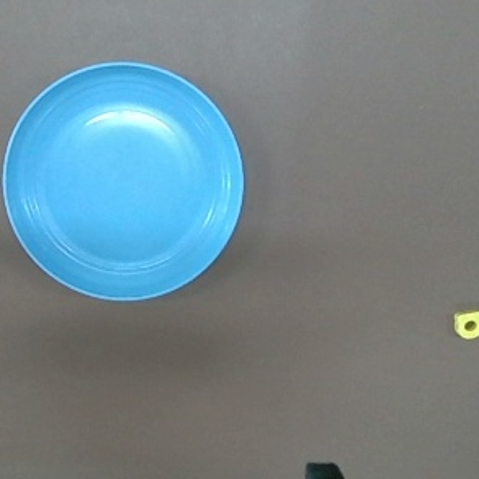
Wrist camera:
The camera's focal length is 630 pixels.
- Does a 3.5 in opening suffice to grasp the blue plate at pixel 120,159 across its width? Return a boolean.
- false
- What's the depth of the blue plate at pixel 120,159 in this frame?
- approximately 53.0 cm
